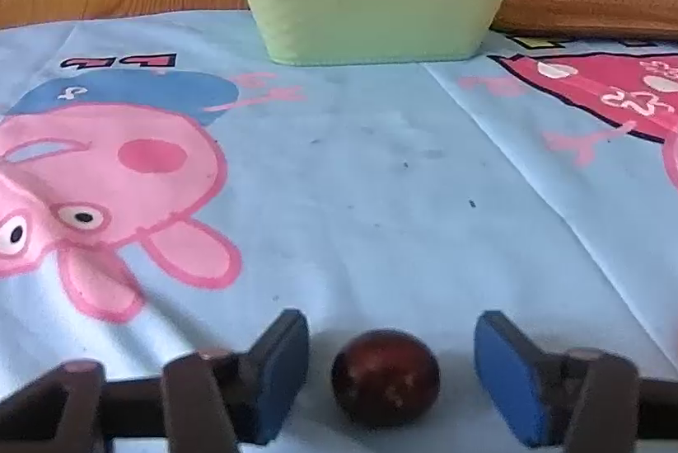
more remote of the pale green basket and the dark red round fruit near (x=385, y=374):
the pale green basket
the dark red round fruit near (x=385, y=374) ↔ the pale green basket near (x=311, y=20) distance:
9.6 inches
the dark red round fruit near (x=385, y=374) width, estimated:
1.0 inches
